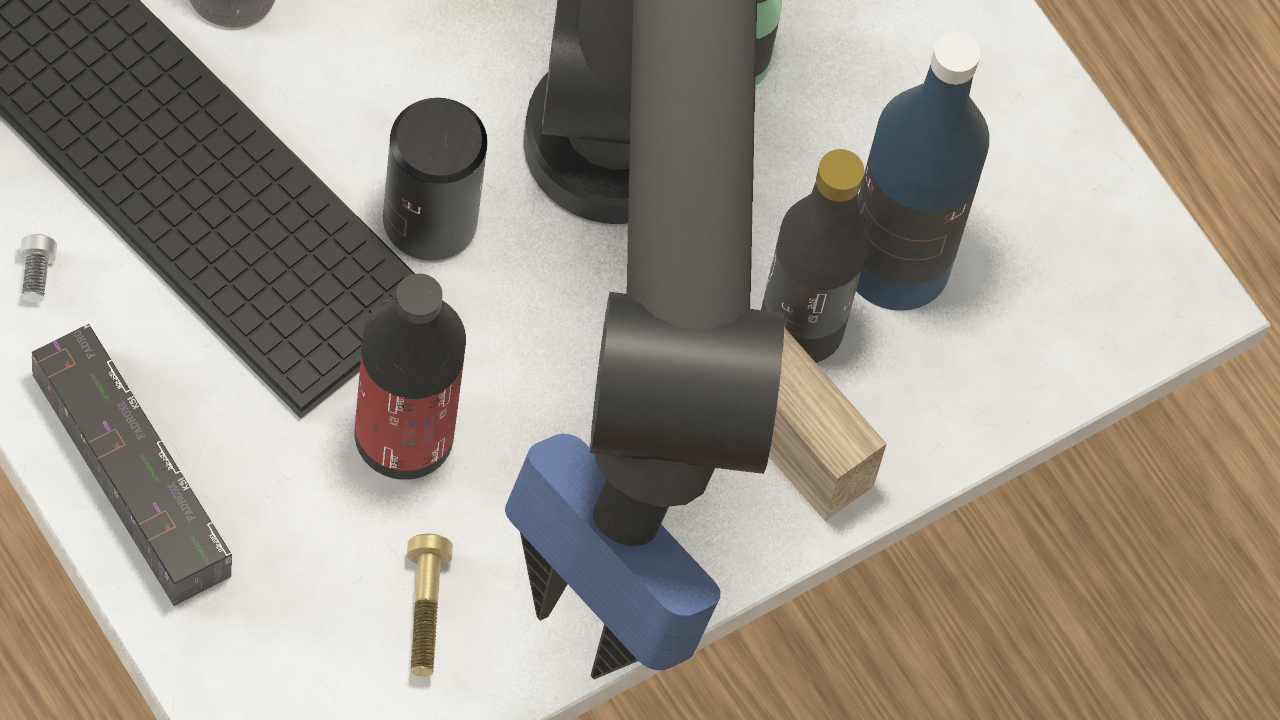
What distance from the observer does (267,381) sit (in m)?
3.60

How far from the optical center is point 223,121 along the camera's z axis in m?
3.67

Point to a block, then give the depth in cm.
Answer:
[821, 436], 354.7 cm

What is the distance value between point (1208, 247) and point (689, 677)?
823 millimetres

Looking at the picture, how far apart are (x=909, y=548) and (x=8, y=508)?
0.75 meters

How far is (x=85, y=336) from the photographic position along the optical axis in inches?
140.43

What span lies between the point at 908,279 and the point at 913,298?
0.103ft

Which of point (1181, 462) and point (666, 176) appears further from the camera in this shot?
point (1181, 462)

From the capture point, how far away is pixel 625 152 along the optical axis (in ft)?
11.94

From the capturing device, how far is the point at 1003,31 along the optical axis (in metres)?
3.78

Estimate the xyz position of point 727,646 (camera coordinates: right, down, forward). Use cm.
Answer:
(7.3, 23.8, 438.7)

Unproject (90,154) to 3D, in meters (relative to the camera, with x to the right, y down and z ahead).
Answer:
(-0.380, -0.142, 3.651)

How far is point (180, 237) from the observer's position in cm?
362.9

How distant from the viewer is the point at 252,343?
3.60 meters

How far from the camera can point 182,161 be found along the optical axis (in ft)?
12.00

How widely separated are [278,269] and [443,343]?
0.746 feet

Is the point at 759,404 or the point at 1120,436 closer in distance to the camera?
the point at 759,404

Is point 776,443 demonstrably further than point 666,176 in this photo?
Yes
